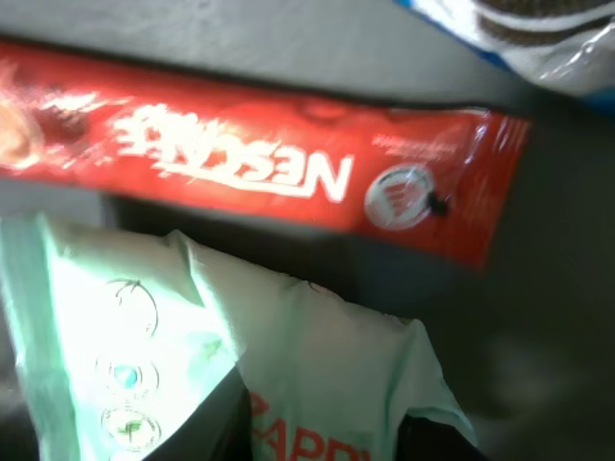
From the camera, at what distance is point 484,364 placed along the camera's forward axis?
4.68 inches

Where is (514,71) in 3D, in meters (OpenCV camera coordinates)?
(0.037, -0.028, 0.072)

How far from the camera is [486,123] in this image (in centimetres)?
8.1

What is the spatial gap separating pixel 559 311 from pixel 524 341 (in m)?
0.012

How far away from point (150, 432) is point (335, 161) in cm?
8.0

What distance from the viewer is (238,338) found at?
8.0 centimetres

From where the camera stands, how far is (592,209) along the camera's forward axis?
94 millimetres

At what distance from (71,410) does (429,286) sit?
96 mm

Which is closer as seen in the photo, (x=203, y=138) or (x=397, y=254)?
(x=203, y=138)

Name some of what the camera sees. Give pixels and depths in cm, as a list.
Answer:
- mint-green packet [144,319]: 9.0 cm
- red Nescafe stick [195,141]: 8.2 cm
- blue Oreo pack [593,37]: 6.3 cm

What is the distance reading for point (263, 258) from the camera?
4.16 inches

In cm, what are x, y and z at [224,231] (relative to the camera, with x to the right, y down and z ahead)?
(-2.0, 0.0, 10.3)

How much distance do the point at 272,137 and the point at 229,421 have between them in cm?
5.1

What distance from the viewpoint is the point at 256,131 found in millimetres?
81

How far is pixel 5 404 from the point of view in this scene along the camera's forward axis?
0.139m

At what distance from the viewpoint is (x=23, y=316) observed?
0.094 meters
